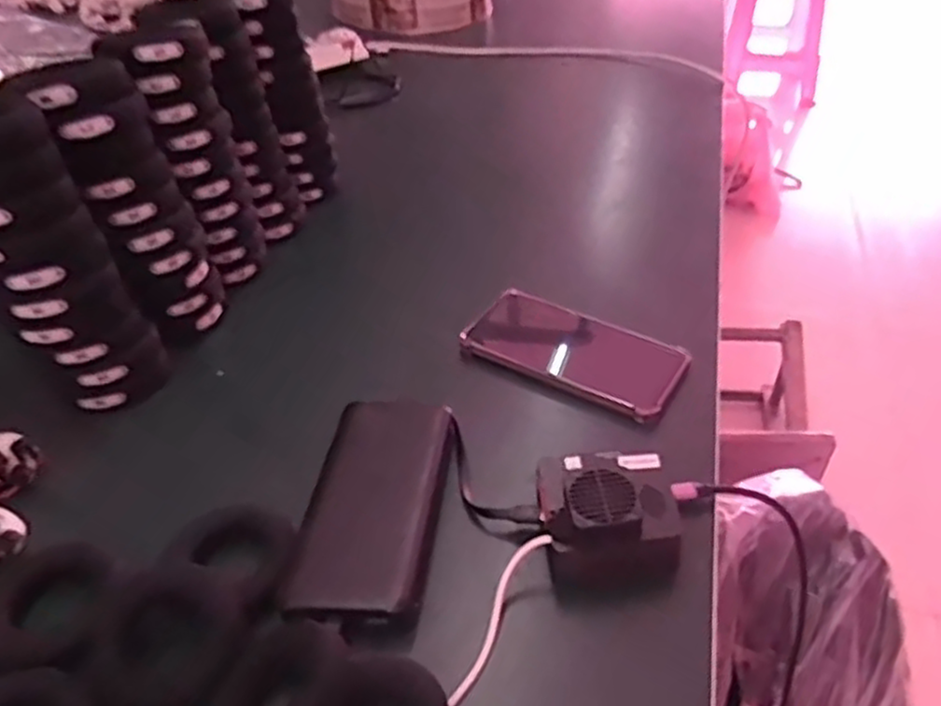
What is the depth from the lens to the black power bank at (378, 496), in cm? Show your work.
Edges: (393, 401), (346, 613)
Physical size across the view ~ 13.2 cm
Size in pixels = sqrt((393 - 346)**2 + (613 - 401)**2) = 217 px
Focal length ~ 740 px
Depth = focal length * physical size / size in pixels = 740 * 13.2 / 217 = 45.0 cm
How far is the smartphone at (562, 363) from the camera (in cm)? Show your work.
Edges: (479, 315), (673, 394)
Physical size across the view ~ 16.4 cm
Size in pixels = sqrt((673 - 479)**2 + (394 - 315)**2) = 209 px
Depth = focal length * physical size / size in pixels = 740 * 16.4 / 209 = 58.1 cm
